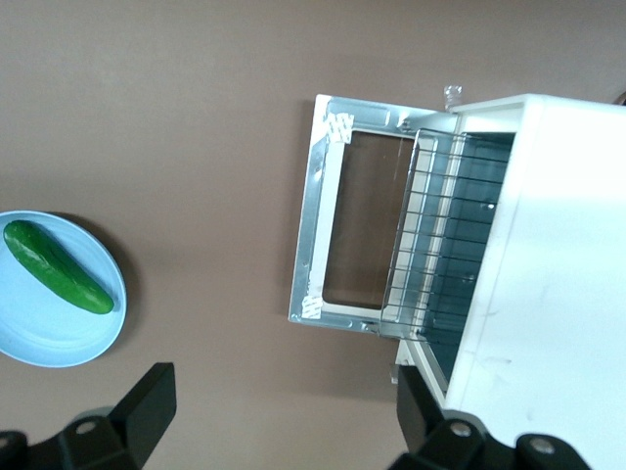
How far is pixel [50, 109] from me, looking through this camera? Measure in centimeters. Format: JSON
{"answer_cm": 46.2}
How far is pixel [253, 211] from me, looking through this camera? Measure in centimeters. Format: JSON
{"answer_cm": 50.3}
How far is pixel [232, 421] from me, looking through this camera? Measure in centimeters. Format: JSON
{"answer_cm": 59.2}
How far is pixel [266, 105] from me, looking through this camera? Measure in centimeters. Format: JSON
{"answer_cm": 46.7}
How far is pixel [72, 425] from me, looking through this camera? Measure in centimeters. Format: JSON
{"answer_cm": 9.4}
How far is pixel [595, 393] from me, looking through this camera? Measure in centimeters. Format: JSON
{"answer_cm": 33.2}
